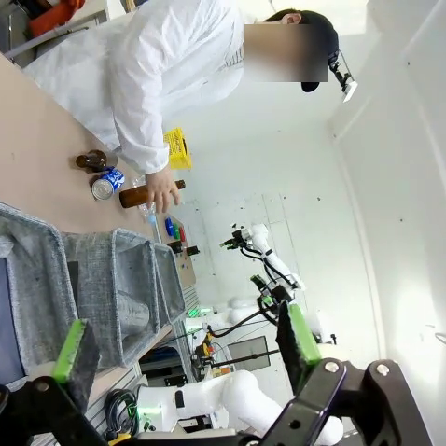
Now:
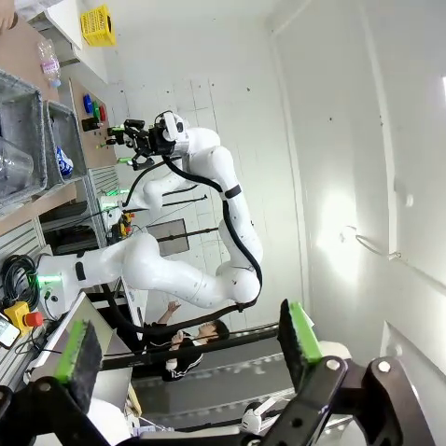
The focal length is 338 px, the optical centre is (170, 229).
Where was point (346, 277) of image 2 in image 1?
[427, 378]
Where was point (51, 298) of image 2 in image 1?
[150, 428]
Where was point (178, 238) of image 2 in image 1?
[261, 356]
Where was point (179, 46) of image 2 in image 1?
[249, 161]
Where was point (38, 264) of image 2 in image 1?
[138, 396]
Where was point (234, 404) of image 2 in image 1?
out of view
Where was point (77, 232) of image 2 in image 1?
[159, 351]
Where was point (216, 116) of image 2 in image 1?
[289, 229]
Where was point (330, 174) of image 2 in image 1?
[406, 276]
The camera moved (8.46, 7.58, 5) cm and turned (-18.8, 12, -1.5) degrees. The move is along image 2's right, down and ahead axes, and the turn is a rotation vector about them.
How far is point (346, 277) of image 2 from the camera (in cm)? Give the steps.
Same point in image 1: (427, 378)
Lens distortion: too large to triangulate
Depth ≈ 296.6 cm
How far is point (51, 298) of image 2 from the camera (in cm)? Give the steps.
Same point in image 1: (150, 428)
Lens distortion: too large to triangulate
Depth ≈ 100.7 cm
